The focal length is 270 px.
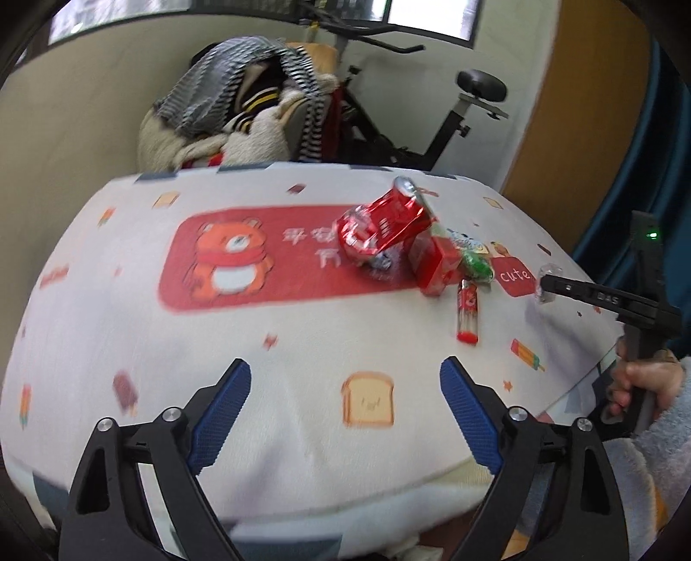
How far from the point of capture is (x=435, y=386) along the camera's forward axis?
205 millimetres

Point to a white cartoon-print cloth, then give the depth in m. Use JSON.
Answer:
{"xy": [302, 337], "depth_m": 0.223}

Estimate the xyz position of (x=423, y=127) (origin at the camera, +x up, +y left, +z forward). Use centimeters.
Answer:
(78.0, -39.0, 109.5)

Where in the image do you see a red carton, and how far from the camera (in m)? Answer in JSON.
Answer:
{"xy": [433, 265], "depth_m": 0.258}

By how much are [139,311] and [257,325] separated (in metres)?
0.129

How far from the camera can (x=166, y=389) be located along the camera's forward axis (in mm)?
165

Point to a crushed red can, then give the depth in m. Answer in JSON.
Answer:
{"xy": [382, 226], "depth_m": 0.262}

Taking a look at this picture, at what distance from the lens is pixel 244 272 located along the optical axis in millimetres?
264

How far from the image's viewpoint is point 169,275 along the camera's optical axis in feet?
0.802

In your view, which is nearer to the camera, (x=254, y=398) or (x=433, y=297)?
(x=254, y=398)

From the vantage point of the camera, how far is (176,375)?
17.6cm

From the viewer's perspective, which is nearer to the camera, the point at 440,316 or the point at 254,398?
the point at 254,398

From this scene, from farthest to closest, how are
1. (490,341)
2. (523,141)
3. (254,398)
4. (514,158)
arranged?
(514,158)
(523,141)
(490,341)
(254,398)

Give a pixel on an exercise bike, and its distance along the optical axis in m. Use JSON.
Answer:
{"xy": [453, 124], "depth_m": 0.818}

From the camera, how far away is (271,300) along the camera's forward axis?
0.245 meters

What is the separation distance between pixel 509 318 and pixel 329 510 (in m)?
0.274

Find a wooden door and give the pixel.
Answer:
(583, 129)

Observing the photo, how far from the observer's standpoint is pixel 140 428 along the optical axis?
0.189 feet

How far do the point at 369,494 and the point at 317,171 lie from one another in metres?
0.499

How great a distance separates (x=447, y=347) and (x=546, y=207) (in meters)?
0.647

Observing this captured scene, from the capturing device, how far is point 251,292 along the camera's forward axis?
0.813 feet

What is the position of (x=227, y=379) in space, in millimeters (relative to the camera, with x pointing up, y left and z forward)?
(-37, 46, 94)
